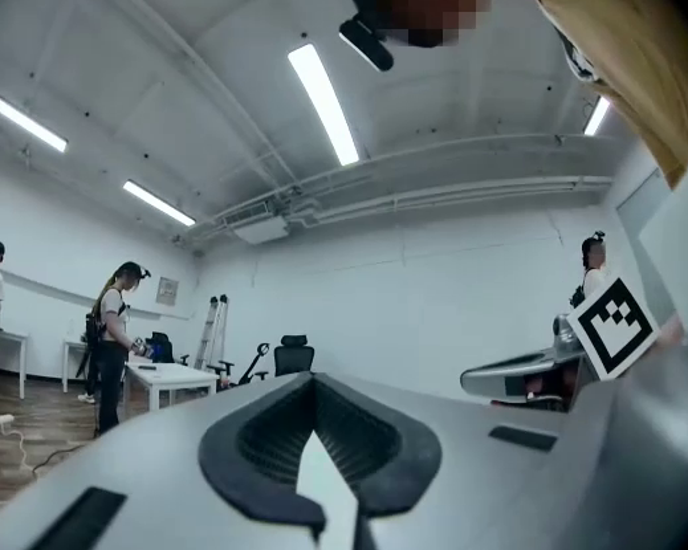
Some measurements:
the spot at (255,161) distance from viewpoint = 7.7 feet
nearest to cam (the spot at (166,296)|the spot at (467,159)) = The spot at (467,159)
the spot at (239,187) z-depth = 9.6 feet
